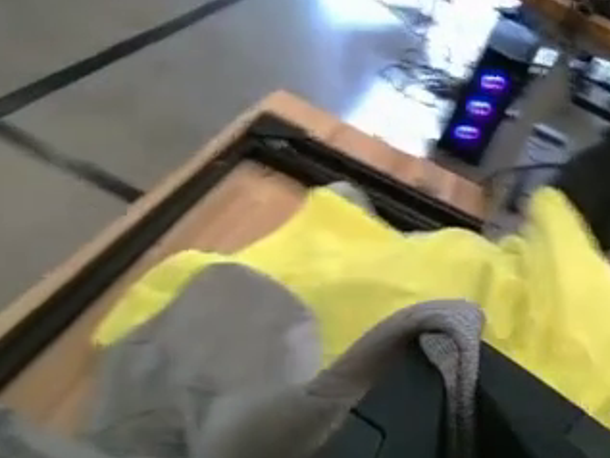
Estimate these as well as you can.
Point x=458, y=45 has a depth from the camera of 3.5m.
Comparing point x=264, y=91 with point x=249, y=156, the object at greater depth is point x=264, y=91.
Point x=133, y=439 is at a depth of 0.4m.
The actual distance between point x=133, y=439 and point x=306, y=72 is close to 2.7m.
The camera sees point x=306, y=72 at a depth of 3.0m.
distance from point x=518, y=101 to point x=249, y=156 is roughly 2.0m
